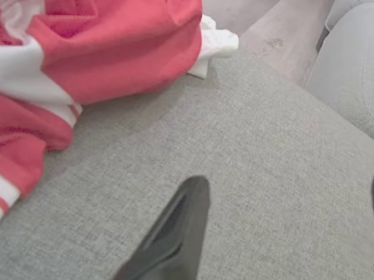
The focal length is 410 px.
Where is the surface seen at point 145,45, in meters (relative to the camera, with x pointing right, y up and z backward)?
(-0.021, 0.051, -0.234)

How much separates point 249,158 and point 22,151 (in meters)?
0.134

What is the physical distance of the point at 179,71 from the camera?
0.857 ft

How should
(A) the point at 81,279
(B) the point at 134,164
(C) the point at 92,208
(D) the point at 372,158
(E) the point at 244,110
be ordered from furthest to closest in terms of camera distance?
(D) the point at 372,158
(E) the point at 244,110
(B) the point at 134,164
(C) the point at 92,208
(A) the point at 81,279

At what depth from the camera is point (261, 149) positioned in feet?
0.934

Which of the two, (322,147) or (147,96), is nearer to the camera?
(147,96)

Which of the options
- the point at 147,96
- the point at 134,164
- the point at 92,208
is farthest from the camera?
the point at 147,96

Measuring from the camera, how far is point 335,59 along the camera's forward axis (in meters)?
0.961

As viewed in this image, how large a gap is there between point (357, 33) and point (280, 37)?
0.634m

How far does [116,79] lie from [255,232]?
10.9 cm

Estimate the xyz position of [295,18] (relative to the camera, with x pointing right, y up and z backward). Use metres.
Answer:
(0.525, 0.597, -1.955)

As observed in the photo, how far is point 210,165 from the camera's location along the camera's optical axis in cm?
25.0

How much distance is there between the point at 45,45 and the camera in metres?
0.175

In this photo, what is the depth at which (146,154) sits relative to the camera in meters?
0.235

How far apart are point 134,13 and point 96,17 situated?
0.074ft

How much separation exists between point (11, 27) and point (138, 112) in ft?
0.284

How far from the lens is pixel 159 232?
0.087 m

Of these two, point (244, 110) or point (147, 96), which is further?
point (244, 110)

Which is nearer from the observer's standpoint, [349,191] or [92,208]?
[92,208]

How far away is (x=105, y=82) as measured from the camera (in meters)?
0.212

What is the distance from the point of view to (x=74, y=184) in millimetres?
204

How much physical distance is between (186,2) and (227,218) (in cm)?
13.6

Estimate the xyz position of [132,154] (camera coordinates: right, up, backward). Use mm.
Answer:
(-28, -8, -231)
